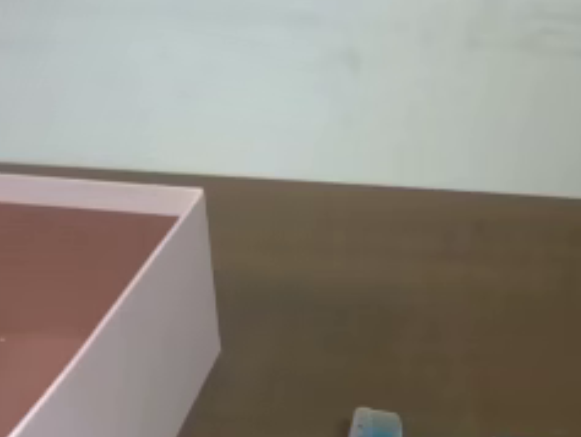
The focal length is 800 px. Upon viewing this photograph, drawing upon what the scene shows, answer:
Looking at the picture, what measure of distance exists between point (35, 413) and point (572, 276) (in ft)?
1.146

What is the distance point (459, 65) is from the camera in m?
0.577

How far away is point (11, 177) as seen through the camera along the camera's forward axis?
416mm

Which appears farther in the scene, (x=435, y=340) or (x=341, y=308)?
(x=341, y=308)

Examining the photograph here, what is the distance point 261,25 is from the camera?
0.596 meters

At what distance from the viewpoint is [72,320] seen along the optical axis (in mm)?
442

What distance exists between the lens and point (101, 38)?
2.051 feet

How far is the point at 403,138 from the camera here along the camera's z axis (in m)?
0.611

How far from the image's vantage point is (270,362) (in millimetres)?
424

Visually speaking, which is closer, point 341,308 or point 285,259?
point 341,308

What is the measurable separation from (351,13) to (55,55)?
0.221 metres

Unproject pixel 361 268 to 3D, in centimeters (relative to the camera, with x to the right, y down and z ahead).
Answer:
(4.7, 3.2, 51.0)

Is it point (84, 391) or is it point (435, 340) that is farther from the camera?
point (435, 340)

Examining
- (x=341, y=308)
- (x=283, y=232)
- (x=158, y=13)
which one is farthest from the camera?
(x=158, y=13)

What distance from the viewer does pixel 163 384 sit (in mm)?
351

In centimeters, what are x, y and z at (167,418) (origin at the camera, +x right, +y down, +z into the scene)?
(-5.1, 8.7, 35.8)

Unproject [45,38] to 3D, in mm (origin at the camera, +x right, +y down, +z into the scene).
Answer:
(-170, -128, 634)

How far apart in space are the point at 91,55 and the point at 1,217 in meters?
0.243

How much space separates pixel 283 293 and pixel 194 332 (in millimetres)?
110

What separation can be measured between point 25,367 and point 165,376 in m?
0.112

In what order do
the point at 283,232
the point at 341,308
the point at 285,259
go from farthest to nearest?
the point at 283,232 → the point at 285,259 → the point at 341,308

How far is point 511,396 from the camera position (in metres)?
0.384

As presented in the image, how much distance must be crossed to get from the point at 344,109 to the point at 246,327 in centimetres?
22.1
